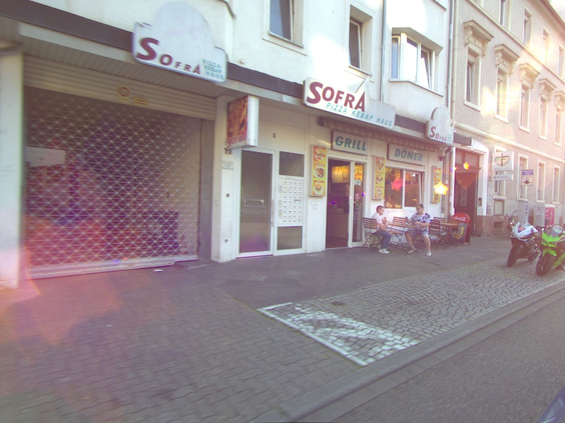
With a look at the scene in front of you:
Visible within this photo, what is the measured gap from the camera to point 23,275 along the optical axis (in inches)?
223

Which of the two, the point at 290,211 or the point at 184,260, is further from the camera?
the point at 290,211

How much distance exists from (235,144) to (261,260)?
2375 mm

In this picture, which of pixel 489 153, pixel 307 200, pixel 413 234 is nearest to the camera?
pixel 307 200

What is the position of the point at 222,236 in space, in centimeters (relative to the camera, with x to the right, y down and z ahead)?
(-121, 49, 725)

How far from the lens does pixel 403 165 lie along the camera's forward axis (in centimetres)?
1101

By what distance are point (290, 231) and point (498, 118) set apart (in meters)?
11.9

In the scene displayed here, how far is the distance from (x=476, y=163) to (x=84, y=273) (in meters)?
15.0

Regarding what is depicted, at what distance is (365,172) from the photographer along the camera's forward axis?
1005cm

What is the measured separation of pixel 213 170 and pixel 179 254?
1.95 metres

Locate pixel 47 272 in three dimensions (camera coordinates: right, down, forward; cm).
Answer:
(-381, 95, 587)

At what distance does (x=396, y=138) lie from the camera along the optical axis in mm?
10274

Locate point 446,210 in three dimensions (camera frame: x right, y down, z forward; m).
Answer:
(6.01, -0.02, 12.57)

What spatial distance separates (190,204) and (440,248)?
24.3ft

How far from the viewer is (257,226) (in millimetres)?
10285

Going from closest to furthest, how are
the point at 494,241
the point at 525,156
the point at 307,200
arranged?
1. the point at 307,200
2. the point at 494,241
3. the point at 525,156

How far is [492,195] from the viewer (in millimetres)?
14792

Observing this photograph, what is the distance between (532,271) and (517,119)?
11.8 meters

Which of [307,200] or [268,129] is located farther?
[307,200]

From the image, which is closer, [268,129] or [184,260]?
[184,260]

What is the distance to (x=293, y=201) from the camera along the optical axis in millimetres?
8425

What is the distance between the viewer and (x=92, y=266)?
6.27m

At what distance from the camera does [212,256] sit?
7466 millimetres
